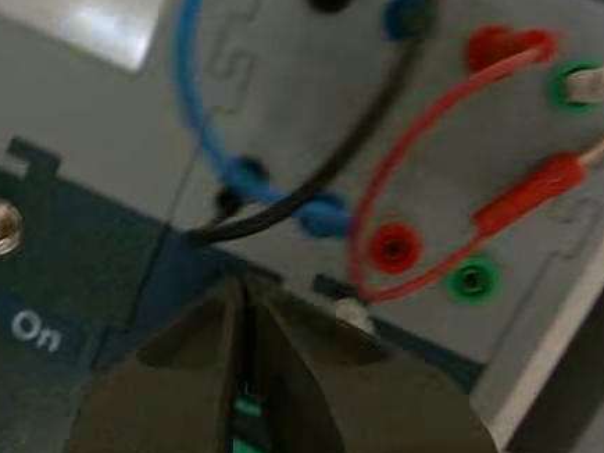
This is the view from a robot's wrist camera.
In camera coordinates, the surface at (406, 22) has a depth of 15.6 centimetres.
The image puts the surface at (522, 357) at a depth of 17.9 centimetres.
The z-distance from the camera to the surface at (40, 225) is 17.1 centimetres.
The camera is separated from the surface at (270, 70) by 16.1 centimetres.
